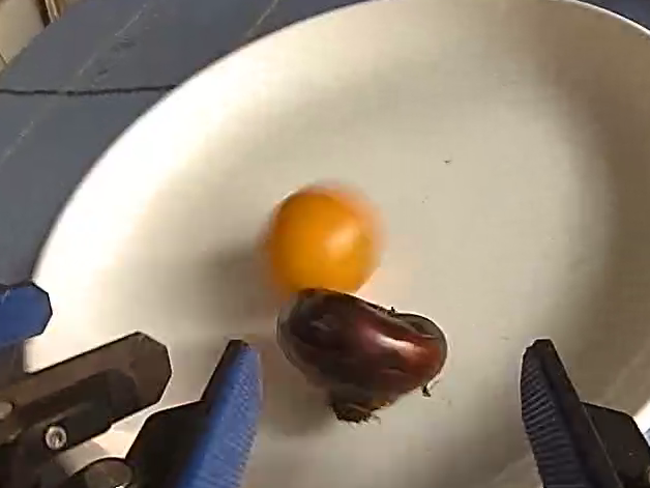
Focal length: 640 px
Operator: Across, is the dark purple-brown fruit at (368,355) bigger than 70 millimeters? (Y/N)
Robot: N
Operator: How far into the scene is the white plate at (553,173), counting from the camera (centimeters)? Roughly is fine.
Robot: 23 centimeters
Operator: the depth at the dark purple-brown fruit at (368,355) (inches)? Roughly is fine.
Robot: 6 inches
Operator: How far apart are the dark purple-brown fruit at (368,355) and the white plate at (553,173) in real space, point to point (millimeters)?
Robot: 107 millimeters
